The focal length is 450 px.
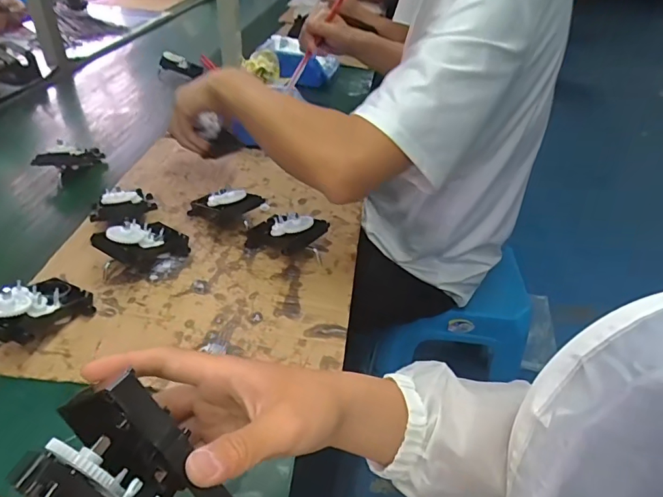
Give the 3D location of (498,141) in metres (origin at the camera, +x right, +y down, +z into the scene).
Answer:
(0.246, -0.157, 0.663)

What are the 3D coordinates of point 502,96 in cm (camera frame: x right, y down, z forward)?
(21.6, -19.2, 57.1)

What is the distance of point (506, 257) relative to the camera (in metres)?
0.910

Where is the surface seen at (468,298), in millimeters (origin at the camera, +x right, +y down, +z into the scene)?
(269, 98, 885)

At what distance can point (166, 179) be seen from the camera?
29.90 inches

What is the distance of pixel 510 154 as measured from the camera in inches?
27.44

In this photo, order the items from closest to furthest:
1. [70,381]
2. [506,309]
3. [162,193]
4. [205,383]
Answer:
[205,383], [70,381], [162,193], [506,309]

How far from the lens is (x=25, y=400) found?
435 mm

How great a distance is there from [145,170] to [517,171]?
2.047 ft

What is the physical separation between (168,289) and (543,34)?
0.558 metres

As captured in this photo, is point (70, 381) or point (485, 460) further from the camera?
point (70, 381)

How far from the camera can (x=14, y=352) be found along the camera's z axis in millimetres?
468

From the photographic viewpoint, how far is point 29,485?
7.70 inches

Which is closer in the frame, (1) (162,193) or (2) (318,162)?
(2) (318,162)

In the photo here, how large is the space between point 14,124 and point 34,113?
0.077 meters

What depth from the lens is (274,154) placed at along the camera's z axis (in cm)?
55.6

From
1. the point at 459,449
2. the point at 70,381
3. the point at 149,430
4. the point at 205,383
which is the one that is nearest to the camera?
the point at 149,430

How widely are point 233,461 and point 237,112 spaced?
45.9cm

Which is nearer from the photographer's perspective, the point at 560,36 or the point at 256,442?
the point at 256,442

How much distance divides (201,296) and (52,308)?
0.155 meters

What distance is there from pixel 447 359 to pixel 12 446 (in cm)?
117.5

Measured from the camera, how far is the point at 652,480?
0.265 m

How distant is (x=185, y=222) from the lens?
661 mm
